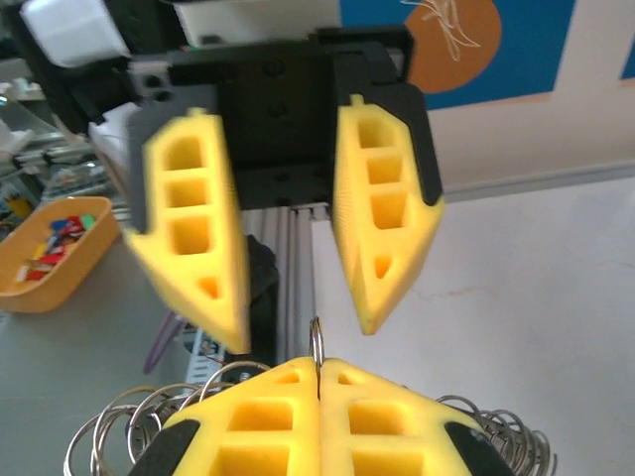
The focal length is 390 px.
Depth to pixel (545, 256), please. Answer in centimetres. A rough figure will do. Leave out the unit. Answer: 57
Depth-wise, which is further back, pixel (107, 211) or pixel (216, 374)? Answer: pixel (107, 211)
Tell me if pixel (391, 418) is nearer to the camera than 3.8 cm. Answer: No
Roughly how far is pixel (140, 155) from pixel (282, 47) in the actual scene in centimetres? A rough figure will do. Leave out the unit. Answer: 6
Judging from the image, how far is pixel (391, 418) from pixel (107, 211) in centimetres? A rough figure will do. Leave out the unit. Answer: 76
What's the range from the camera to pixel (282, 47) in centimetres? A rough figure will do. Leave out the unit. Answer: 13
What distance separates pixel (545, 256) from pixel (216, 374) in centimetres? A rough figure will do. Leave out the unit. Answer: 49
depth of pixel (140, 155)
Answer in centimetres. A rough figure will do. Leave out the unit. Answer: 10
